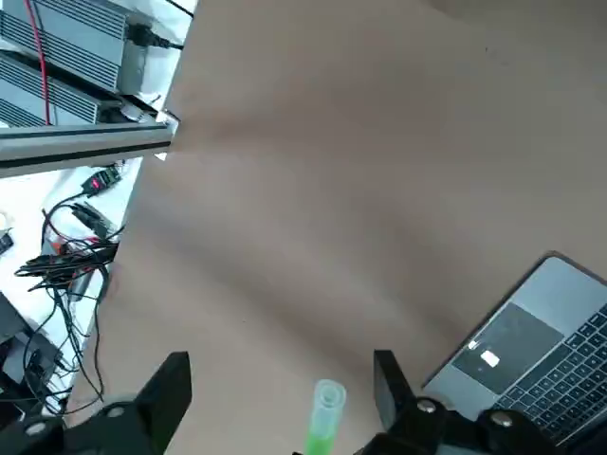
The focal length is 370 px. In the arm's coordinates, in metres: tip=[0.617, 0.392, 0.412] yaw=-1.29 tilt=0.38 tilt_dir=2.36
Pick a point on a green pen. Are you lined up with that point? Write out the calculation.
Green pen: at (329, 392)
Where the gripper would land: (393, 187)
Offset right in the picture ≈ 0.017 m (as if seen from straight overhead; perspective puts the point's pixel left of the landing spot)
Offset up in the picture ≈ -0.024 m
Picture right, in the arm's axes = (cos(yaw), sin(yaw)) = (cos(-1.29), sin(-1.29)) = (0.277, -0.961)
Picture up, in the arm's axes = (-sin(yaw), cos(yaw)) = (0.961, 0.277)
Move = offset right × picture right + offset up × picture up = 0.017 × (0.277, -0.961) + (-0.024) × (0.961, 0.277) = (-0.018, -0.023) m
New position = tip + move = (0.617, 0.392) + (-0.018, -0.023) = (0.599, 0.369) m
Length of the move = √((-0.018)² + (-0.023)²) = 0.029 m
Lined up (within 0.02 m)? 0.029 ≥ 0.02, so no
